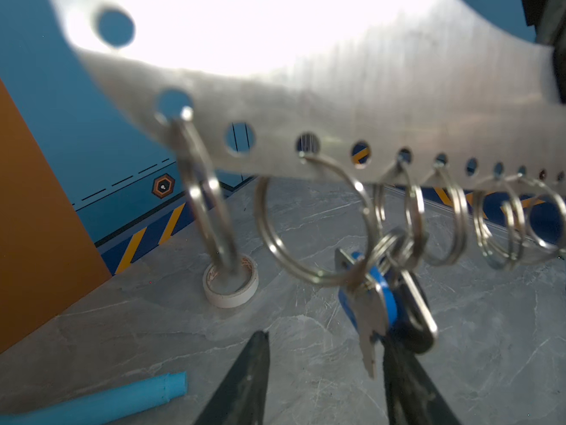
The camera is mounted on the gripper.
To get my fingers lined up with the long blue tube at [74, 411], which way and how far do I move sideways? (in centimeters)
About 29.1 cm left.
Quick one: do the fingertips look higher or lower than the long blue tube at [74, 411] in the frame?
In the frame, the fingertips appear higher than the long blue tube at [74, 411].
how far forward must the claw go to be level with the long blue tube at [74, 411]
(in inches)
The long blue tube at [74, 411]: 5.1 in.
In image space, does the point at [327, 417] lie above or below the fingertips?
The point at [327, 417] appears below the fingertips in the photo.
